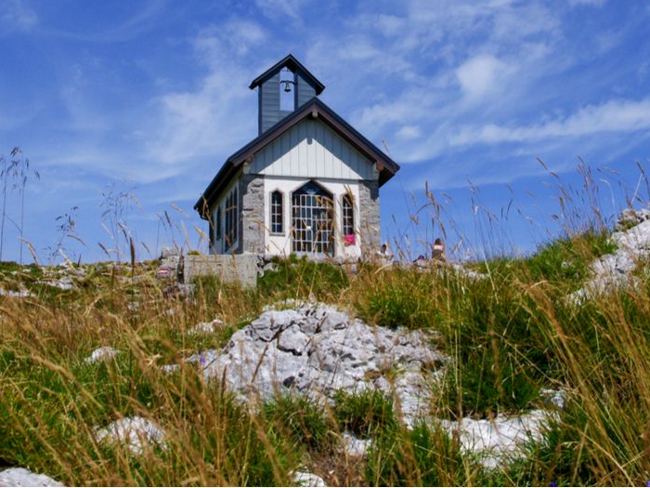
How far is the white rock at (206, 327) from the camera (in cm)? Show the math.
Opposite edges: (188, 331), (224, 323)
Real size ≈ 27.5 cm
Apparent size = √((224 - 188)² + (331 - 323)²) = 37 px
Focal length ≈ 730 px
Depth = focal length · real size / apparent size = 730 · 27.5 / 37 = 542.6 cm
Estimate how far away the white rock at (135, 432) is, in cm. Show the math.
Opposite edges: (104, 426), (165, 446)
Real size ≈ 31.4 cm
Apparent size = √((165 - 104)² + (446 - 426)²) = 64 px
Depth = focal length · real size / apparent size = 730 · 31.4 / 64 = 358.2 cm
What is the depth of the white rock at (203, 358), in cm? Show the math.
Opposite edges: (187, 362), (219, 352)
Real size ≈ 20.8 cm
Apparent size = √((219 - 187)² + (362 - 352)²) = 34 px
Depth = focal length · real size / apparent size = 730 · 20.8 / 34 = 446.6 cm
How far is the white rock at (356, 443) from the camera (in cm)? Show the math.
Opposite edges: (342, 442), (371, 442)
Real size ≈ 16.0 cm
Apparent size = 371 - 342 = 29 px
Depth = focal length · real size / apparent size = 730 · 16.0 / 29 = 402.8 cm
